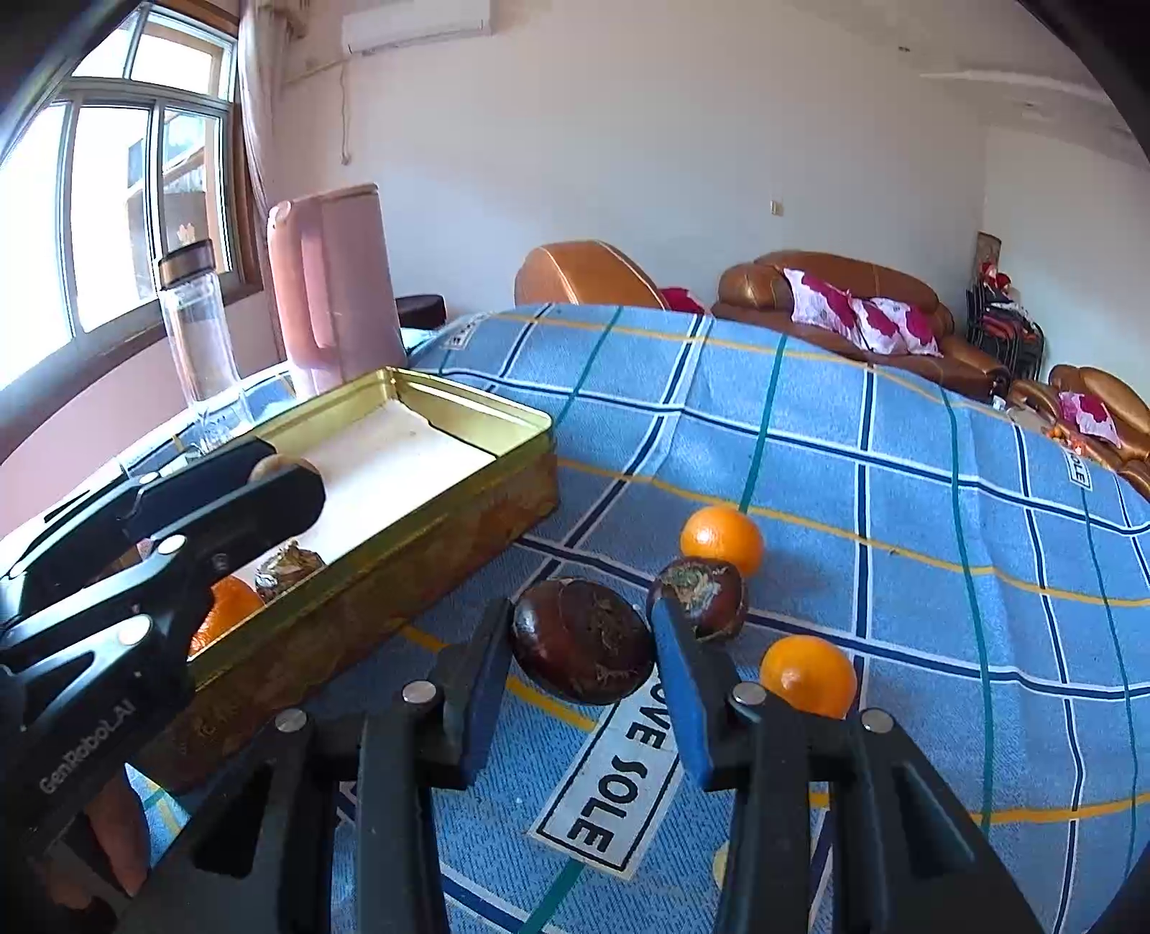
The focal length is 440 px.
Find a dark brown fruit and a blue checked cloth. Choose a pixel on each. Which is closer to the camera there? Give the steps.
Dark brown fruit: at (581, 639), depth ≈ 10.2 cm
Blue checked cloth: at (898, 516), depth ≈ 22.9 cm
Comparison: 10.2 < 22.9
Answer: dark brown fruit
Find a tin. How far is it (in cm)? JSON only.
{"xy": [403, 574], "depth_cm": 17.6}
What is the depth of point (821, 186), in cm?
203.4
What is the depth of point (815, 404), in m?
0.289
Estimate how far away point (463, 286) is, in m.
2.193
